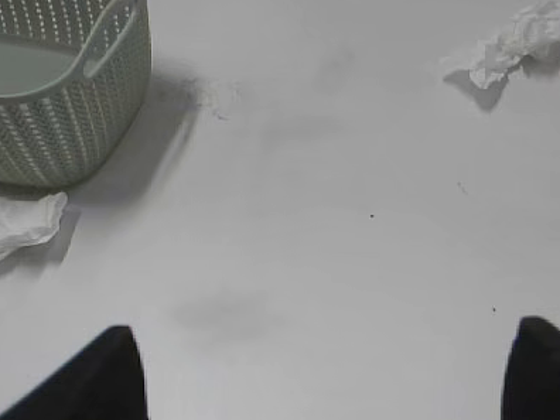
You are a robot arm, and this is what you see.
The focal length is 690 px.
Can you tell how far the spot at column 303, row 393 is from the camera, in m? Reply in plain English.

The depth of the spot at column 303, row 393 is 0.37 m.

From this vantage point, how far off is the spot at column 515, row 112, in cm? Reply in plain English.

In camera coordinates, the spot at column 515, row 112 has a depth of 49 cm.

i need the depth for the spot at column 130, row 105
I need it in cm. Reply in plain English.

Relative to the camera, the spot at column 130, row 105 sits at a depth of 50 cm.

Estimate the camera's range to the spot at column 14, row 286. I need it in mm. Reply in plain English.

The distance from the camera to the spot at column 14, row 286 is 449 mm.

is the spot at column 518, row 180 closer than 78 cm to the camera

yes

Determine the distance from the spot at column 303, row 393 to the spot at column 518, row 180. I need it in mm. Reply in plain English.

In the real scene, the spot at column 303, row 393 and the spot at column 518, row 180 are separated by 201 mm, point to point.

